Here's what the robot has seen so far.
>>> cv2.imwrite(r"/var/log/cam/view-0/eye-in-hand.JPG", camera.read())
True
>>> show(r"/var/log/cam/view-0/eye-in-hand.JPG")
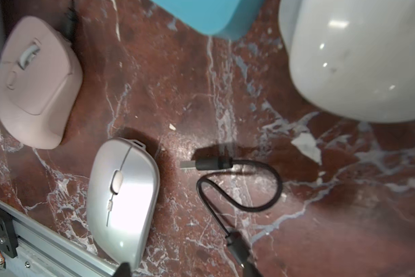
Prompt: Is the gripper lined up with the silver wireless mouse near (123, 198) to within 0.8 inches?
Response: No.

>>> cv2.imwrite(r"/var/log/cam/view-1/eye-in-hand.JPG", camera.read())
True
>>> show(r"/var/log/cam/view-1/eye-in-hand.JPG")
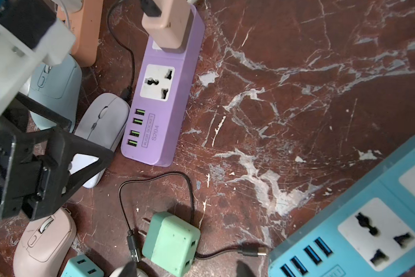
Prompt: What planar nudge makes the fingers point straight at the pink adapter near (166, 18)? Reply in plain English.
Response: You point straight at the pink adapter near (166, 18) after moving 0.7 inches left and 3.5 inches up.

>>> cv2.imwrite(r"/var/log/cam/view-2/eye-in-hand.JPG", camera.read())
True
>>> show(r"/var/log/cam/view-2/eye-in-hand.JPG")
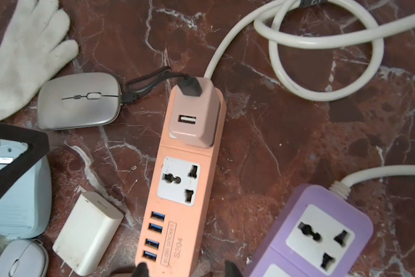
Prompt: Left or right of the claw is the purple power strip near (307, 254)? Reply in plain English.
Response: For alignment with the purple power strip near (307, 254), the direction of travel is right.

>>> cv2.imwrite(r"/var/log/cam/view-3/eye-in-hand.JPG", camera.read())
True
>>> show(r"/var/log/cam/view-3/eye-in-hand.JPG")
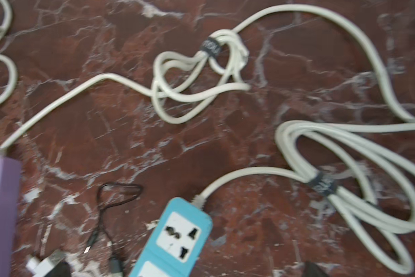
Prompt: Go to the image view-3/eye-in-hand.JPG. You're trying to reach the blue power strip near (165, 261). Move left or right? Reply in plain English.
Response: Aligning the TCP with the blue power strip near (165, 261) requires a shift to the left.

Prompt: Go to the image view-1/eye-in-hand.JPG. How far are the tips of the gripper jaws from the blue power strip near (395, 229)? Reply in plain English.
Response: Distance from the fingertips to the blue power strip near (395, 229): 6.0 inches.

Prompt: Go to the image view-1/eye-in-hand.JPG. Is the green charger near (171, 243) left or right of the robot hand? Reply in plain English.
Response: Relative to the end effector, the green charger near (171, 243) falls on the left.

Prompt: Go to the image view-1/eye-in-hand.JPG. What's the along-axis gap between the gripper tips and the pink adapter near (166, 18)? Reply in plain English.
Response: Counting only the direction the gripper points, the pink adapter near (166, 18) is ahead of the jaw tips by 5.9 inches.

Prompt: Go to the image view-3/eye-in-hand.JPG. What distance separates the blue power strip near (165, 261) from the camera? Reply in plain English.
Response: The blue power strip near (165, 261) is at a depth of 8.7 inches.

